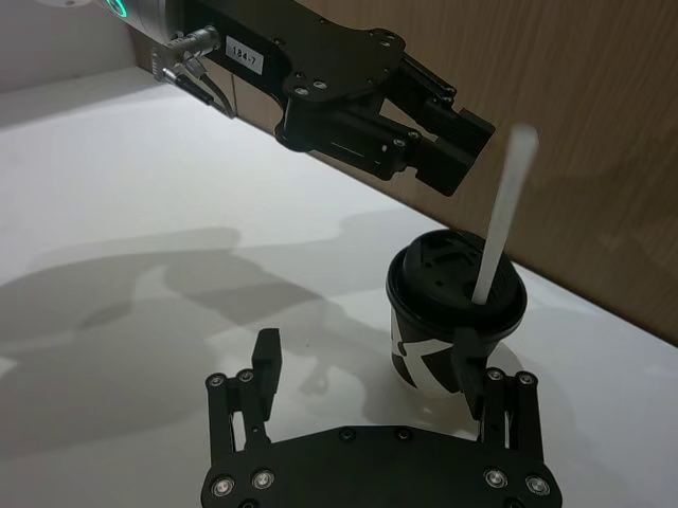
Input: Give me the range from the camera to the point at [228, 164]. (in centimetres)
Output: 56.4 centimetres.
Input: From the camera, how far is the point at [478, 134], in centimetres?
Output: 19.9 centimetres.
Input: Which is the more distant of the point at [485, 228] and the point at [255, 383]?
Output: The point at [485, 228].
